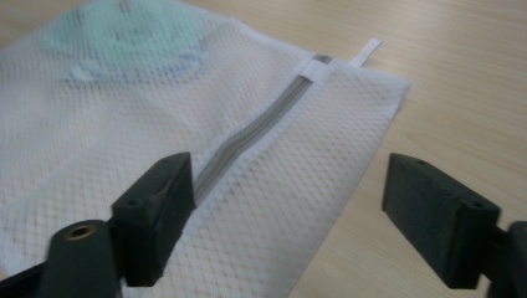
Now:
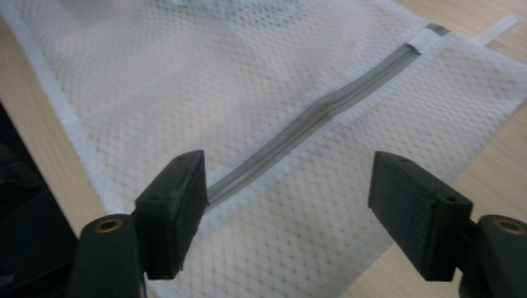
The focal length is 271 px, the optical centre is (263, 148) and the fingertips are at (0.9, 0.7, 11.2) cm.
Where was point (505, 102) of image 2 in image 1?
[386, 108]
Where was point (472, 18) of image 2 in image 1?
[349, 44]
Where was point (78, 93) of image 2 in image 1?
out of view
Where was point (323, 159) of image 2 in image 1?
[236, 196]
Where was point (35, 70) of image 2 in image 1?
out of view
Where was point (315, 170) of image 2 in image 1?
[230, 208]
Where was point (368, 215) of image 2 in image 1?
[283, 238]
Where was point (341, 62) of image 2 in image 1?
[243, 104]
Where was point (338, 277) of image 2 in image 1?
out of view
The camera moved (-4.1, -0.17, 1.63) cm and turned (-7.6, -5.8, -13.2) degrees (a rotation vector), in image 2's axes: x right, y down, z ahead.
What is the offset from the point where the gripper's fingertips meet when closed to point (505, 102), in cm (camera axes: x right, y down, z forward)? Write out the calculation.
In image 1: (386, 108)
Lens distortion: small
Corrected for the turn = (386, 108) rotated by (7.6, 5.8, 13.2) degrees = (435, 103)
Parallax in x = 435 - 505 = -70 px
Pixels from centre = 435 - 263 = 172 px
Depth = (focal length * move right - pixels from centre * move ahead) / parallax = (271 * (-4.1) - 172 * 1.63) / (-70) = (-1111.1 - 280.36) / (-70) = -1391.46 / (-70) = 19.9 cm
Right of the camera ≈ 18.0 cm
Down from the camera ≈ -3.4 cm
Offset = (right, down, depth) - fingertips = (18.0, -3.4, 19.9) - (0.9, 0.7, 11.2) = (17.1, -4.1, 8.7) cm
Would closing now pinch that exact spot? no
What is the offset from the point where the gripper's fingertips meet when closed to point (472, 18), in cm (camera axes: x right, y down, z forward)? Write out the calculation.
In image 1: (349, 44)
Lens distortion: small
Corrected for the turn = (349, 44) rotated by (7.6, 5.8, 13.2) degrees = (415, 24)
Parallax in x = 415 - 472 = -57 px
Pixels from centre = 415 - 263 = 152 px
Depth = (focal length * move right - pixels from centre * move ahead) / parallax = (271 * (-4.1) - 152 * 1.63) / (-57) = (-1111.1 - 247.76) / (-57) = -1358.86 / (-57) = 23.8 cm
Right of the camera ≈ 18.6 cm
Down from the camera ≈ -11.7 cm
Offset = (right, down, depth) - fingertips = (18.6, -11.7, 23.8) - (0.9, 0.7, 11.2) = (17.7, -12.4, 12.6) cm
Would closing now pinch that exact spot? no
